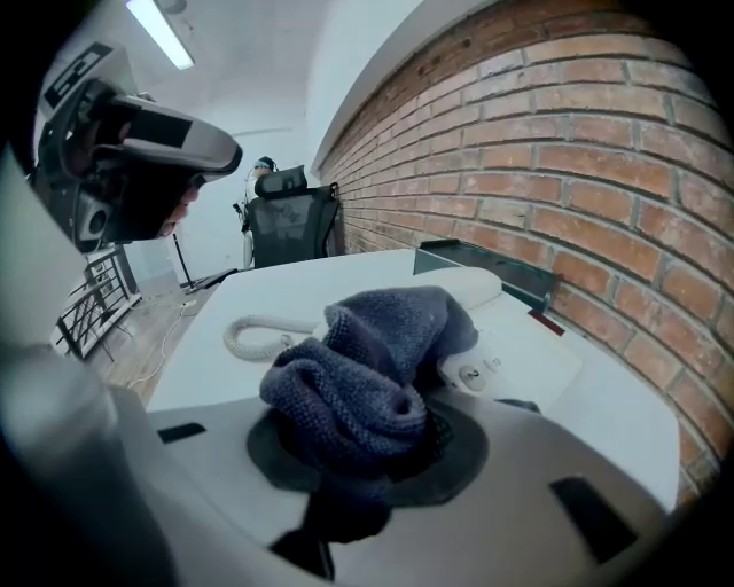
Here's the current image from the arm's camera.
Question: The spot at 223,214 — depth in mm? Format: JSON
Answer: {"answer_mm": 2063}

Question: Depth-wise, which is further back, the spot at 380,274 or the spot at 432,236? Format: JSON
Answer: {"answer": "spot at 432,236"}

Question: What distance is the spot at 487,303 from the camera at in mm? Format: JSON
Answer: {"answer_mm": 157}

